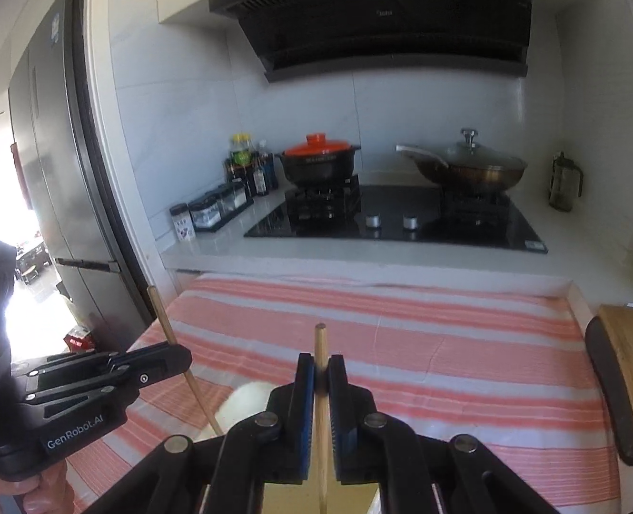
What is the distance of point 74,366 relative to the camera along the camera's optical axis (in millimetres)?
131

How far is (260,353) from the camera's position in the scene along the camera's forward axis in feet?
1.50

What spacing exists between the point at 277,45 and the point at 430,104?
1.793 ft

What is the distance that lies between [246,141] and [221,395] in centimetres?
94.3

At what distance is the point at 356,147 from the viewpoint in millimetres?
789

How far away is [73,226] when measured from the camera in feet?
2.65

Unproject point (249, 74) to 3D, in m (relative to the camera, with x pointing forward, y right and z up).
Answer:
(0.986, -0.265, 0.735)

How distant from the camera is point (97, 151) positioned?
561 mm

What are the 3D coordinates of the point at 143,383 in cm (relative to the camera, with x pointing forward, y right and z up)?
(13.7, -10.2, -7.1)

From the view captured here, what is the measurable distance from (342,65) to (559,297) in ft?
2.93

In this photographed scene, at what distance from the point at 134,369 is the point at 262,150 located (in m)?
1.04

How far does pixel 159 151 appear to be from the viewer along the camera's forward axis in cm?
73.1

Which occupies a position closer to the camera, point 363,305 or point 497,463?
point 497,463

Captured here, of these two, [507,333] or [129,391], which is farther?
[507,333]

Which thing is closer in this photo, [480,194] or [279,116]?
[480,194]

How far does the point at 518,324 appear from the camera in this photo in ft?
1.37

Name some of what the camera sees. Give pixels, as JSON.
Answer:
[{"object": "range hood", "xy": [386, 17]}, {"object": "fridge", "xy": [58, 160]}]

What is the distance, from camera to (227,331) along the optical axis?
0.52 m
